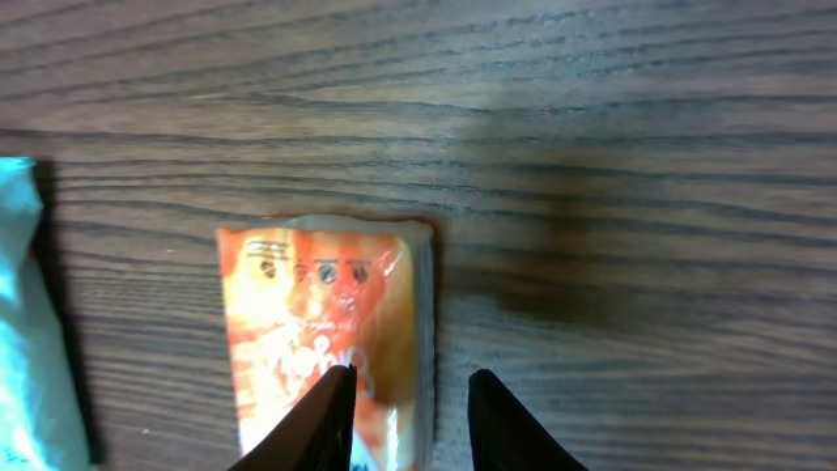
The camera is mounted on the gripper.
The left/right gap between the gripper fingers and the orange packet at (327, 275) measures 2.0 centimetres left.
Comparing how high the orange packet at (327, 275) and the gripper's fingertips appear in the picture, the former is higher.
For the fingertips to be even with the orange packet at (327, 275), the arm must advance 1.2 centimetres.
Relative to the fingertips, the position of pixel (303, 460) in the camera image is lower.
